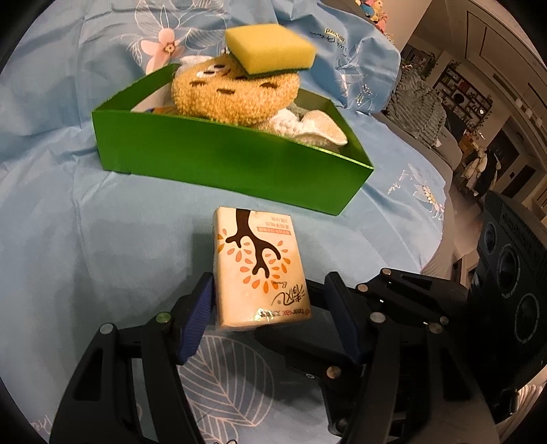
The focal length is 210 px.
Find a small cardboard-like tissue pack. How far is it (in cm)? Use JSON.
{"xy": [259, 273], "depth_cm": 11.1}
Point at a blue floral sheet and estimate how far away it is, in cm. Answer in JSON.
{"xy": [95, 245], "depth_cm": 12.4}
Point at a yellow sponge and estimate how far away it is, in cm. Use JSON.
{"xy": [265, 48], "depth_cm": 13.0}
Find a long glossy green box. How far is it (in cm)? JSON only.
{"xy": [192, 150], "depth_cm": 15.8}
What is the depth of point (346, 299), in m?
0.090
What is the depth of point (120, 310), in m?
0.107
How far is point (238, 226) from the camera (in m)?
0.124
